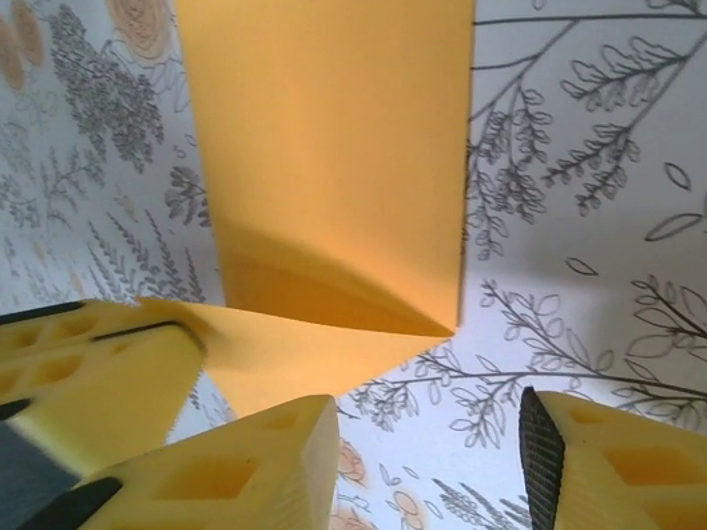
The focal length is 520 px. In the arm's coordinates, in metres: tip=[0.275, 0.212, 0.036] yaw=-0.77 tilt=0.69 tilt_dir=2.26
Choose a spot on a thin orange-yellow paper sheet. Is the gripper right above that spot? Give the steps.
Thin orange-yellow paper sheet: pixel (325, 6)
Going straight down, the gripper lands at: (506, 348)
Offset right in the image ~ -0.046 m
Offset up in the image ~ 0.070 m
Image right, in the arm's axes = (cos(yaw), sin(yaw)) = (cos(-0.77), sin(-0.77)) = (0.718, -0.696)
Image up, in the arm's axes = (-sin(yaw), cos(yaw)) = (0.696, 0.718)
Move = offset right * image right + offset up * image up = -0.046 * (0.718, -0.696) + 0.070 * (0.696, 0.718) = (0.016, 0.082) m
Goal = tip + move = (0.275, 0.212) + (0.016, 0.082) = (0.291, 0.294) m
Distance to move = sqrt(0.016**2 + 0.082**2) = 0.084 m
Lined up (within 0.02 m)? 0.084 >= 0.02, so no
